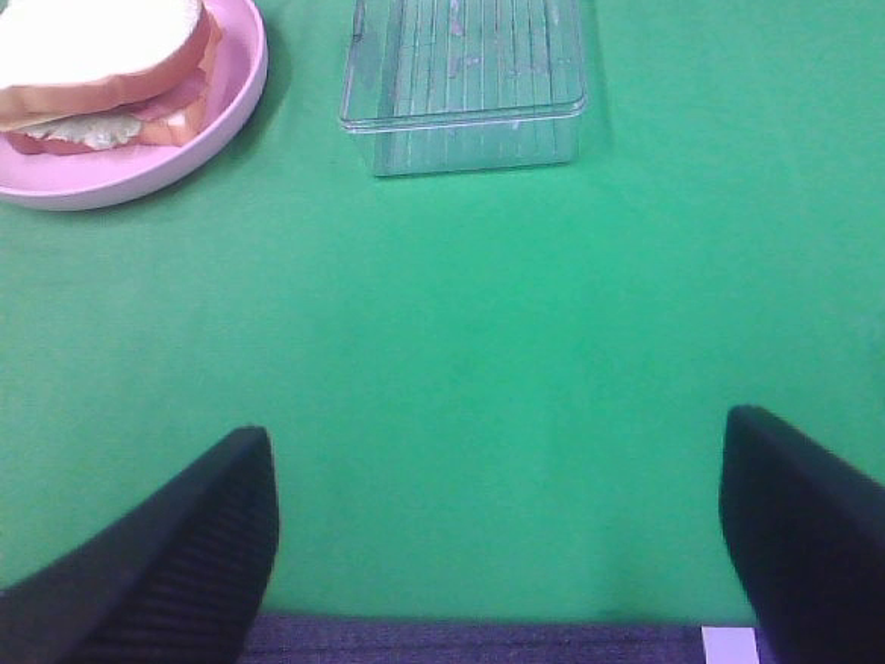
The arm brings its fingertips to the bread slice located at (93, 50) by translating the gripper 223 millimeters left, 34 millimeters up and 372 millimeters forward.
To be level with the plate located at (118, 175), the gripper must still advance 344 millimeters.
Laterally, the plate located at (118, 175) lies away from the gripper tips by 208 millimeters left.
